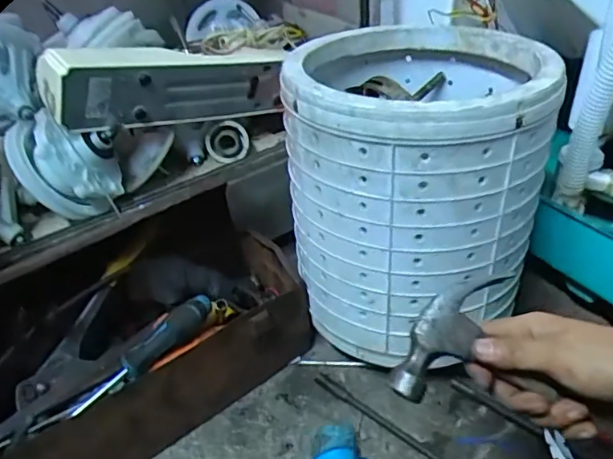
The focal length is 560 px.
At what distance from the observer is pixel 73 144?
2.153ft

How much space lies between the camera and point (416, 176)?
50.7cm

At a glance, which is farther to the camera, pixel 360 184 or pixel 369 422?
pixel 369 422

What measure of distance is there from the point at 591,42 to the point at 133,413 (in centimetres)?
69.1

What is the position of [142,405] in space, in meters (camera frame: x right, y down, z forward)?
(-0.171, 0.184, 0.586)

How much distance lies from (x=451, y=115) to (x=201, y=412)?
16.94 inches

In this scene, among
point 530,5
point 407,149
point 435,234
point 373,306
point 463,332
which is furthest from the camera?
point 530,5

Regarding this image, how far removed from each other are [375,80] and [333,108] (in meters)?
0.184

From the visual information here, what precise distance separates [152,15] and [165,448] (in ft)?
3.052

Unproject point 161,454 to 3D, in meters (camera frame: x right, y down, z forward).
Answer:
(-0.166, 0.257, 0.642)

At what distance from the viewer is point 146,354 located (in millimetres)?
595

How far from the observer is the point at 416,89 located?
743mm

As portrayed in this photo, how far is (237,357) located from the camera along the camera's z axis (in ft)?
2.147

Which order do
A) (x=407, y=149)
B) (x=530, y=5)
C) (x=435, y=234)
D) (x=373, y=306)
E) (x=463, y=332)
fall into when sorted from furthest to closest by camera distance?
(x=530, y=5), (x=373, y=306), (x=435, y=234), (x=407, y=149), (x=463, y=332)

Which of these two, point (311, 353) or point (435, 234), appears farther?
point (311, 353)

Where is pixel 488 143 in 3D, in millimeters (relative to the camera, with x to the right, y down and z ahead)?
(160, -76, 495)

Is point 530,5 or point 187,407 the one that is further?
point 530,5

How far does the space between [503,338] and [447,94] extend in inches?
17.72

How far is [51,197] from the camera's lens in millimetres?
647

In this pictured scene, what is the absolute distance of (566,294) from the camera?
78.8 cm

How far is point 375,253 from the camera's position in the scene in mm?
568

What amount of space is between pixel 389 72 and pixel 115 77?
0.343m

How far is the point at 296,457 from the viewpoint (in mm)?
627
